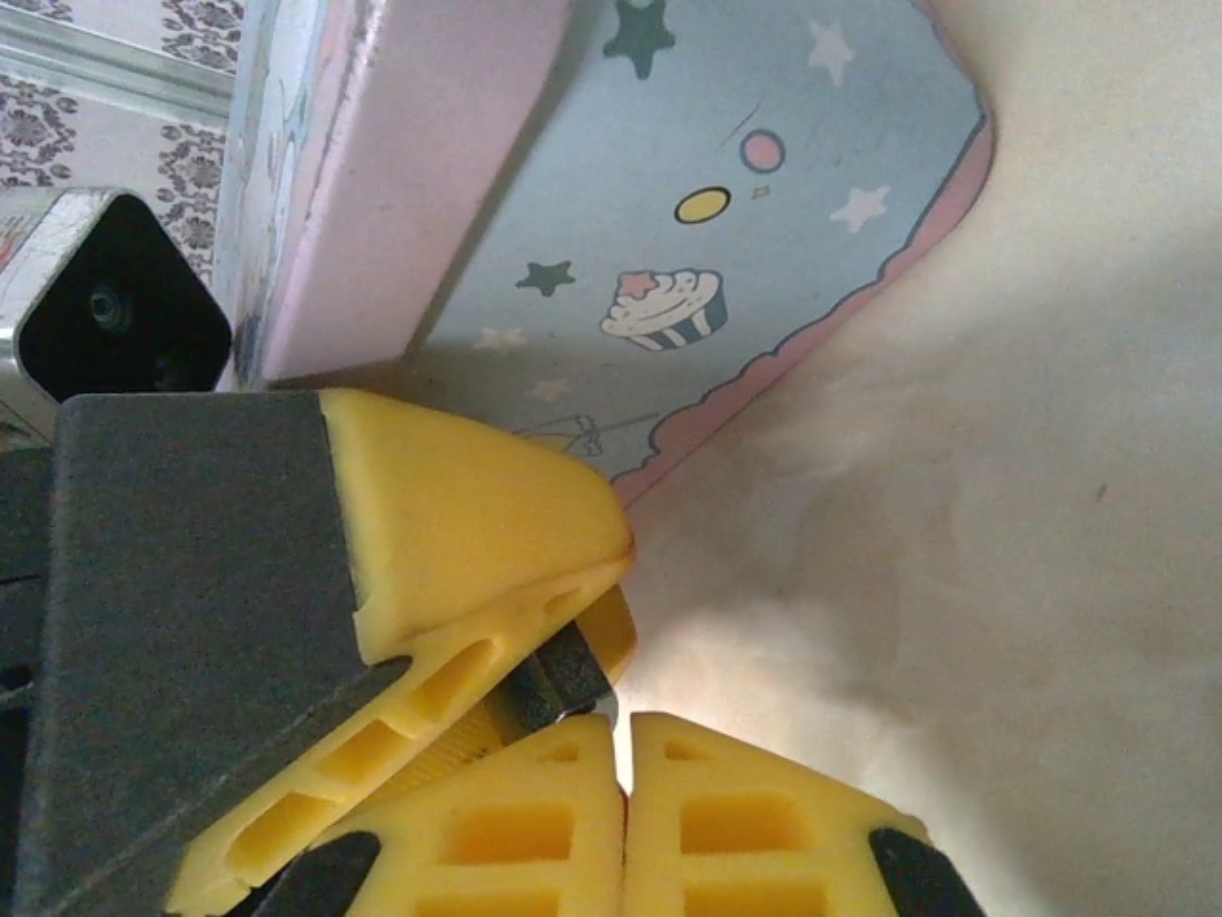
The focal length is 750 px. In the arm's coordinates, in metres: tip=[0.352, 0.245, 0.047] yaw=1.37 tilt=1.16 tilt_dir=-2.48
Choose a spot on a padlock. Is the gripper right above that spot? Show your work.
Padlock: at (568, 673)
Spot straight below the gripper: (616, 750)
Offset right in the image ~ -0.008 m
Offset up in the image ~ 0.009 m
Image right, in the arm's axes = (cos(yaw), sin(yaw)) = (cos(1.37), sin(1.37)) = (0.199, 0.980)
Image up, in the arm's axes = (-sin(yaw), cos(yaw)) = (-0.980, 0.199)
Move = offset right * image right + offset up * image up = -0.008 * (0.199, 0.980) + 0.009 * (-0.980, 0.199) = (-0.010, -0.006) m
Goal = tip + move = (0.352, 0.245) + (-0.010, -0.006) = (0.342, 0.239) m
Length of the move = sqrt((-0.010)**2 + (-0.006)**2) = 0.012 m
Lined up (within 0.02 m)? 0.012 < 0.02, so yes
